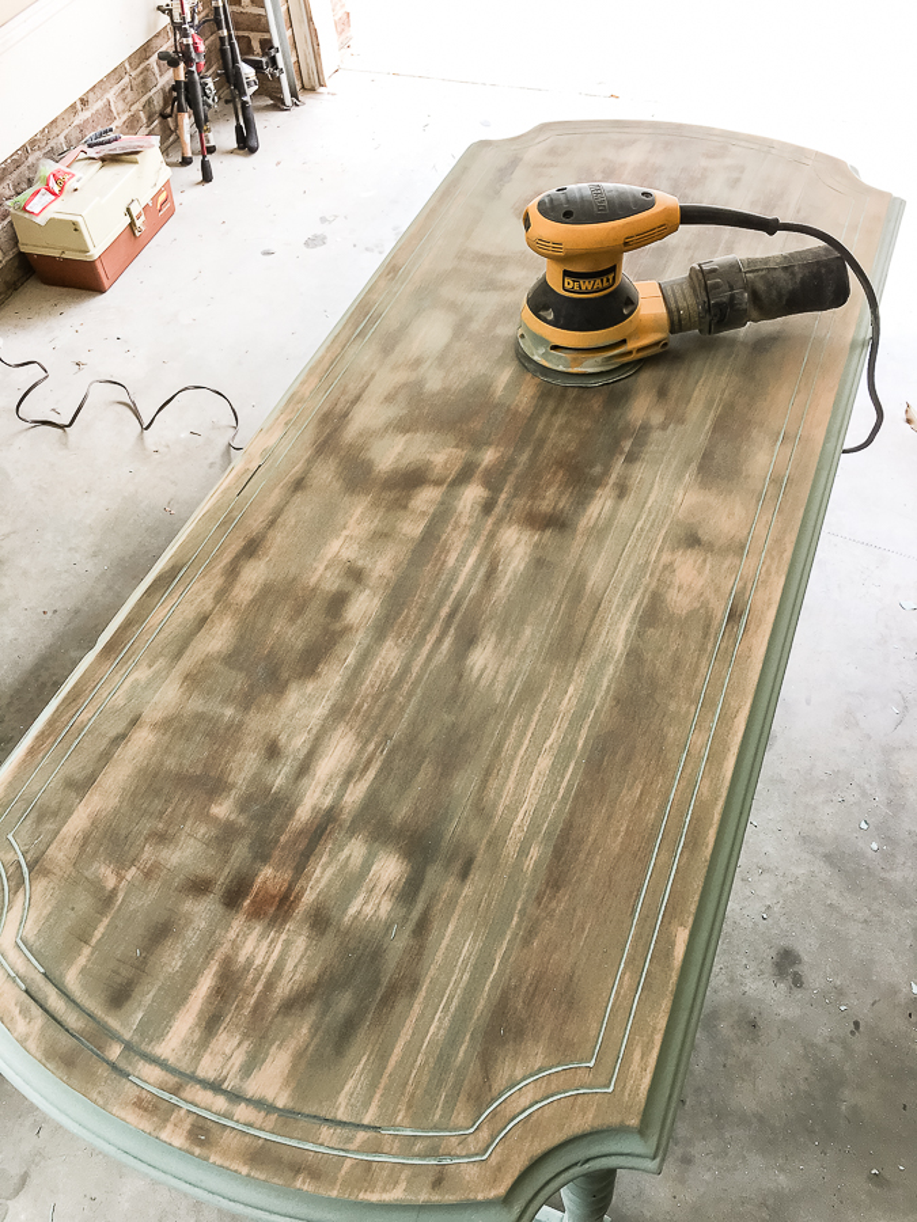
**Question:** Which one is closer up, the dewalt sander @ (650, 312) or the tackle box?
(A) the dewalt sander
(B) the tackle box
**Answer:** (A)

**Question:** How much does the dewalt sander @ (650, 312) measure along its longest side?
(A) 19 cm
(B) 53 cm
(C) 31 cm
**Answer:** (C)

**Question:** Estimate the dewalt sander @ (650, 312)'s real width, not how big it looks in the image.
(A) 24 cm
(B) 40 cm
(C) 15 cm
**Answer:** (C)

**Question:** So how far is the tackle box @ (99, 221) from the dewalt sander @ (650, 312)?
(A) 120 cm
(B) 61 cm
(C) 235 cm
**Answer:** (A)

